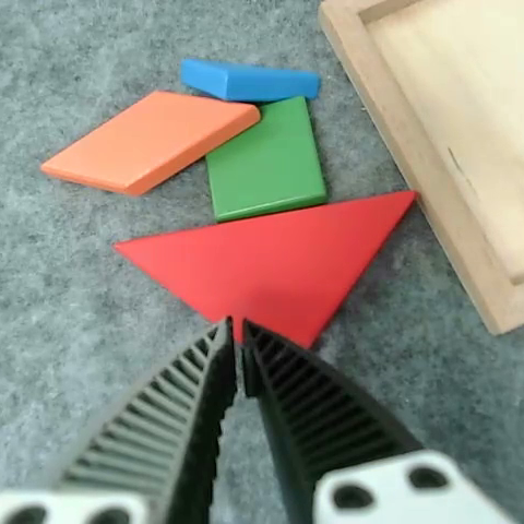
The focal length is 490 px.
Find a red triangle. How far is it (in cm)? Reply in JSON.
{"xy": [282, 270], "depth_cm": 15.0}
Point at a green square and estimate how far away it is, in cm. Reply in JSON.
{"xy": [264, 171], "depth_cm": 16.0}
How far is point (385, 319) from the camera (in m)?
0.152
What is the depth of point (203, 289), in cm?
15.1
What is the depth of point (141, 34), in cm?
18.6
